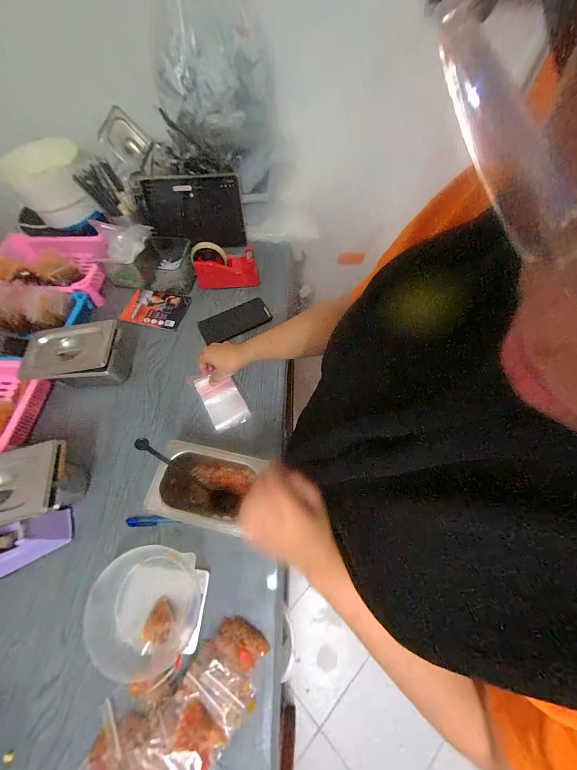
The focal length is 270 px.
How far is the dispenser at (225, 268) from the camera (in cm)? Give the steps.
Opposite edges: (192, 265), (257, 265)
True size: about 16.0 cm
Apparent size = 257 - 192 = 65 px
Depth = focal length * true size / apparent size = 270 * 16.0 / 65 = 66.5 cm
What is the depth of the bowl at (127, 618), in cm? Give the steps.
Opposite edges: (143, 546), (143, 682)
True size: about 20.5 cm
Apparent size = 682 - 546 = 136 px
Depth = focal length * true size / apparent size = 270 * 20.5 / 136 = 40.7 cm
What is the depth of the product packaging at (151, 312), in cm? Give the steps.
Opposite edges: (126, 305), (186, 314)
True size: about 15.2 cm
Apparent size = sqrt((186 - 126)^2 + (314 - 305)^2) = 61 px
Depth = focal length * true size / apparent size = 270 * 15.2 / 61 = 67.3 cm
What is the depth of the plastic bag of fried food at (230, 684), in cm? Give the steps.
Opposite edges: (248, 621), (187, 703)
True size: about 14.5 cm
Apparent size = sqrt((248 - 187)^2 + (703 - 621)^2) = 102 px
Depth = focal length * true size / apparent size = 270 * 14.5 / 102 = 38.4 cm
